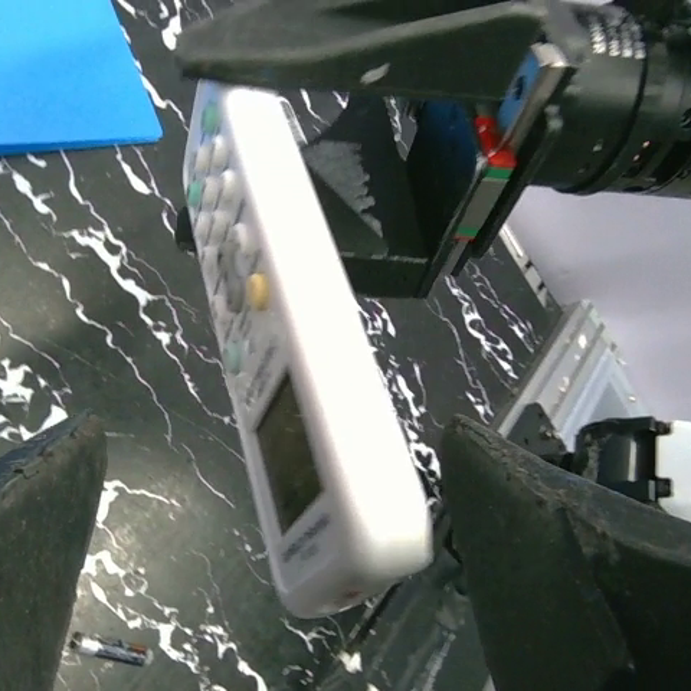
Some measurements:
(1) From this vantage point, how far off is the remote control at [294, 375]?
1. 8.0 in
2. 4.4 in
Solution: 2
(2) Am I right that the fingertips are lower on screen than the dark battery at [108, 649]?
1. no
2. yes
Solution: 1
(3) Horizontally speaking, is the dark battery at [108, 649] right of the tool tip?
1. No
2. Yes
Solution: 1
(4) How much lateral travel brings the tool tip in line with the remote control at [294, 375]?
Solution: Right 0.2 in.
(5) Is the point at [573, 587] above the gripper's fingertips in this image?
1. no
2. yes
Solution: 1
